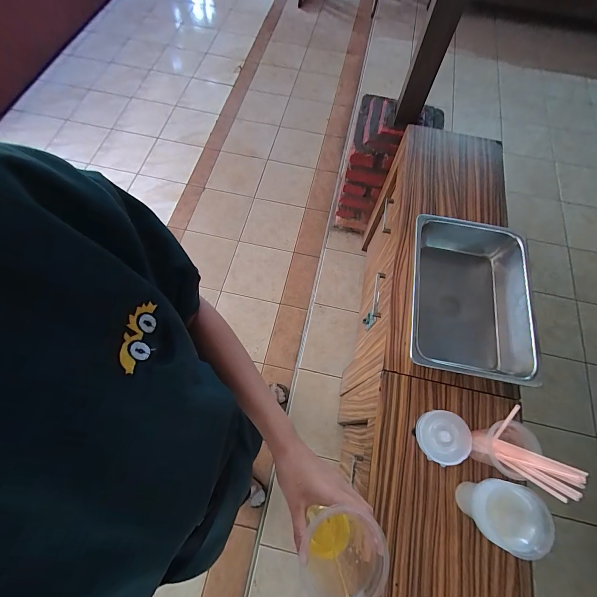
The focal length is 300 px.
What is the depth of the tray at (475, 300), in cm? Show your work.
Endpoints: (476, 222), (476, 377)
Actual size ≈ 35.9 cm
Apparent size = 377 − 222 = 155 px
Distance = focal length × actual size ÷ apparent size = 300 × 35.9 ÷ 155 = 69.5 cm
